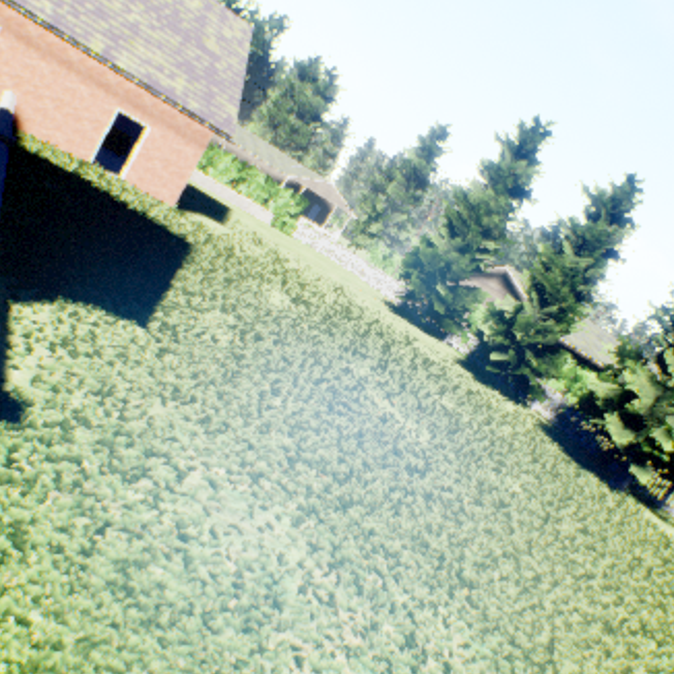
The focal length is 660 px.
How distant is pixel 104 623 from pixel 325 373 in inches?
395

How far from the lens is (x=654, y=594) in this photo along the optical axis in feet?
41.8

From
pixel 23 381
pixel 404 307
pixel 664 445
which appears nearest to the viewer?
pixel 23 381

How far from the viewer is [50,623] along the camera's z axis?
4515 millimetres

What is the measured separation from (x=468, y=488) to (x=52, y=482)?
27.4 ft

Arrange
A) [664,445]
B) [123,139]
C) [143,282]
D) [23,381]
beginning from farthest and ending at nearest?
[123,139] > [664,445] > [143,282] > [23,381]

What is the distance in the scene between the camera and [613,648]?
29.0 feet

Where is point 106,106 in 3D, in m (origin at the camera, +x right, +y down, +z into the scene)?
(-7.73, -7.86, 23.28)

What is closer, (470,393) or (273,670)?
(273,670)

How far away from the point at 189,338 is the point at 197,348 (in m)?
0.41

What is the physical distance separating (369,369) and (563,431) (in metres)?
14.5

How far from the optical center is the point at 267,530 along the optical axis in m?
7.16

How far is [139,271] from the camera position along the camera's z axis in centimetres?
1391

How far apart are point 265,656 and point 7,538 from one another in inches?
82.9

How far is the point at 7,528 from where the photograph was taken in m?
5.02

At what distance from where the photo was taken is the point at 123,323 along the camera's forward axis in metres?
10.7

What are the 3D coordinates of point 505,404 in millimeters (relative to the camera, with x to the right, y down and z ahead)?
(6792, 2675, 25866)

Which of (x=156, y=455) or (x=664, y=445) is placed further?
(x=664, y=445)

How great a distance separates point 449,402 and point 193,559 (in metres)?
14.5

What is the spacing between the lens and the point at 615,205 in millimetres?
26638

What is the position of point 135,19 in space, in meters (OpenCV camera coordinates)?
(-7.03, -11.27, 24.15)

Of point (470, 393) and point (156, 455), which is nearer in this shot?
point (156, 455)

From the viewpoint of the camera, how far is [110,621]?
474 centimetres
